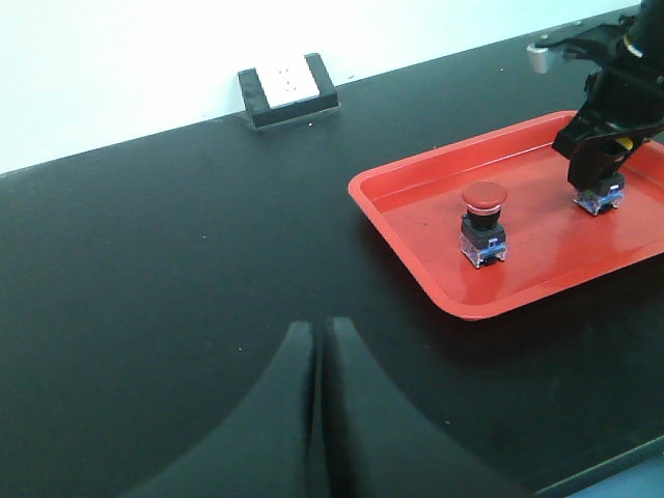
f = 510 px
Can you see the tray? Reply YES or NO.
YES
